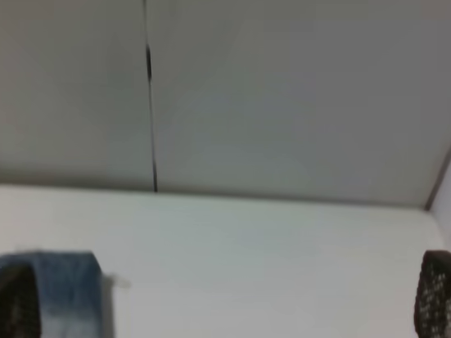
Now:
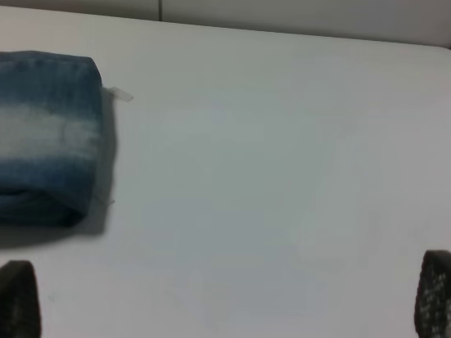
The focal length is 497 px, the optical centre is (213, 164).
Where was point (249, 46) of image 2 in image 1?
[238, 216]
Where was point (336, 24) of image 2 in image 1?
[317, 190]
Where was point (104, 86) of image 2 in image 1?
[103, 273]
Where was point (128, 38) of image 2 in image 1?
[126, 216]
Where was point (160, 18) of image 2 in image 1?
[156, 187]
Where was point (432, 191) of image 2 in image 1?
out of view
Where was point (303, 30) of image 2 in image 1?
[287, 195]
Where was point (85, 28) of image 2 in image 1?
[86, 207]
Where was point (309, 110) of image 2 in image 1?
[297, 287]
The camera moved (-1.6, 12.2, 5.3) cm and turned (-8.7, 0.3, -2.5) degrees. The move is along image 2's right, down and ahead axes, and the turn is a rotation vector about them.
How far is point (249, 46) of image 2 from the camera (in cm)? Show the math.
Same point in image 1: (238, 216)
Lens distortion: small
Without the rotation = (238, 216) rotated by (8.7, -0.3, 2.5) degrees = (235, 141)
Parallax in y = 141 - 46 = 95 px
Pixels from centre = 141 - 164 = -23 px
Depth = (focal length × move down - pixels from centre × move ahead) / parallax = (497 × 12.2 - (-23) × 5.3) / 95 = (6063.4 - (-121.9)) / 95 = 6185.3 / 95 = 65.1 cm
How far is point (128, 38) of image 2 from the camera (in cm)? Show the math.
Same point in image 1: (126, 216)
Lens distortion: small
Without the rotation = (126, 216) rotated by (8.7, -0.3, 2.5) degrees = (123, 136)
Parallax in y = 136 - 38 = 98 px
Pixels from centre = 136 - 164 = -28 px
Depth = (focal length × move down - pixels from centre × move ahead) / parallax = (497 × 12.2 - (-28) × 5.3) / 98 = (6063.4 - (-148.4)) / 98 = 6211.8 / 98 = 63.4 cm
